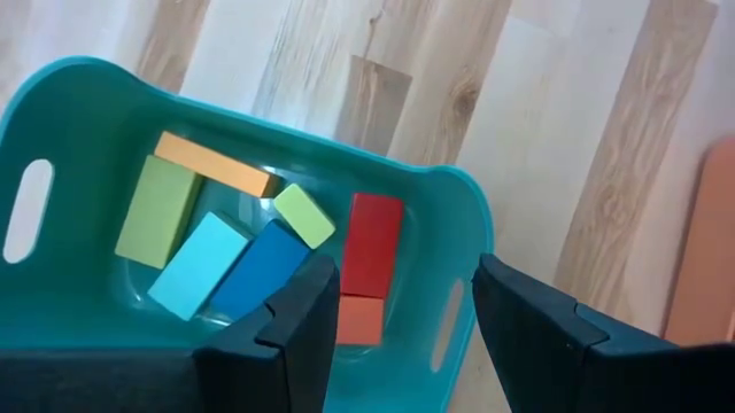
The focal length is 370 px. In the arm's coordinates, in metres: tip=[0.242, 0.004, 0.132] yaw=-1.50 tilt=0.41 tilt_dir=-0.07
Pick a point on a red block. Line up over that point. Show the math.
Red block: pixel (376, 216)
Going straight down, the gripper lands at: (377, 253)
Offset right in the image ≈ -0.001 m
Offset up in the image ≈ 0.022 m
Image right, in the arm's axes = (cos(yaw), sin(yaw)) = (cos(-1.50), sin(-1.50)) = (0.071, -0.997)
Image up, in the arm's axes = (-sin(yaw), cos(yaw)) = (0.997, 0.071)
Move = offset right × image right + offset up × image up = -0.001 × (0.071, -0.997) + 0.022 × (0.997, 0.071) = (0.022, 0.003) m
Target = tip + move = (0.242, 0.004) + (0.022, 0.003) = (0.264, 0.007) m
Distance to move = √(0.022² + 0.003²) = 0.022 m
Already lined up (within 0.02 m)? 0.022 ≥ 0.02, so no
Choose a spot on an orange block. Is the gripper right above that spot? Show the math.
Orange block: pixel (361, 309)
Going straight down, the gripper lands at: (377, 253)
Offset right in the image ≈ -0.010 m
Offset up in the image ≈ -0.032 m
Image right, in the arm's axes = (cos(yaw), sin(yaw)) = (cos(-1.50), sin(-1.50)) = (0.071, -0.997)
Image up, in the arm's axes = (-sin(yaw), cos(yaw)) = (0.997, 0.071)
Move = offset right × image right + offset up × image up = -0.010 × (0.071, -0.997) + (-0.032) × (0.997, 0.071) = (-0.033, 0.008) m
Target = tip + move = (0.242, 0.004) + (-0.033, 0.008) = (0.209, 0.012) m
Distance to move = √((-0.033)² + 0.008²) = 0.034 m
Lined up (within 0.02 m)? 0.034 ≥ 0.02, so no
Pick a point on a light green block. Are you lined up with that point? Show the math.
Light green block: pixel (167, 188)
Going straight down, the gripper lands at: (377, 253)
Offset right in the image ≈ -0.121 m
Offset up in the image ≈ 0.038 m
Image right, in the arm's axes = (cos(yaw), sin(yaw)) = (cos(-1.50), sin(-1.50)) = (0.071, -0.997)
Image up, in the arm's axes = (-sin(yaw), cos(yaw)) = (0.997, 0.071)
Move = offset right × image right + offset up × image up = -0.121 × (0.071, -0.997) + 0.038 × (0.997, 0.071) = (0.029, 0.123) m
Target = tip + move = (0.242, 0.004) + (0.029, 0.123) = (0.271, 0.127) m
Distance to move = √(0.029² + 0.123²) = 0.126 m
Lined up (within 0.02 m)? 0.126 ≥ 0.02, so no
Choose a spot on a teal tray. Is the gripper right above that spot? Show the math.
Teal tray: pixel (85, 119)
Going straight down, the gripper lands at: (377, 253)
Offset right in the image ≈ -0.141 m
Offset up in the image ≈ 0.065 m
Image right, in the arm's axes = (cos(yaw), sin(yaw)) = (cos(-1.50), sin(-1.50)) = (0.071, -0.997)
Image up, in the arm's axes = (-sin(yaw), cos(yaw)) = (0.997, 0.071)
Move = offset right × image right + offset up × image up = -0.141 × (0.071, -0.997) + 0.065 × (0.997, 0.071) = (0.055, 0.145) m
Target = tip + move = (0.242, 0.004) + (0.055, 0.145) = (0.297, 0.149) m
Distance to move = √(0.055² + 0.145²) = 0.155 m
Lined up (within 0.02 m)? 0.155 ≥ 0.02, so no
